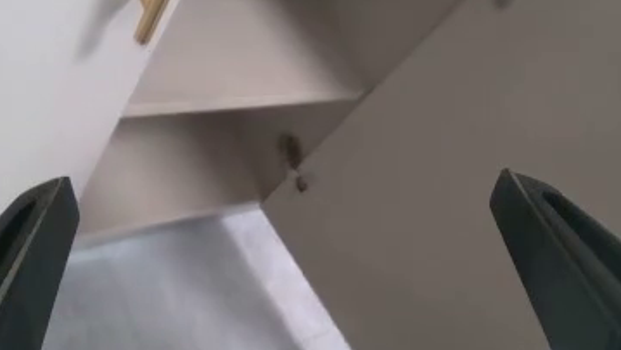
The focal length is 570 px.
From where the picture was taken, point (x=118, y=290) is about 689 millimeters away.
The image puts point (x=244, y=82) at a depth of 544 millimeters.
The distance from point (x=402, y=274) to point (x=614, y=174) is 249 millimeters.
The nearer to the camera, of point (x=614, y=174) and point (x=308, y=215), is point (x=614, y=174).
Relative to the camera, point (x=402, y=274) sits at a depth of 668 millimeters.
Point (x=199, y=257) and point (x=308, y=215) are 175 millimeters apart.
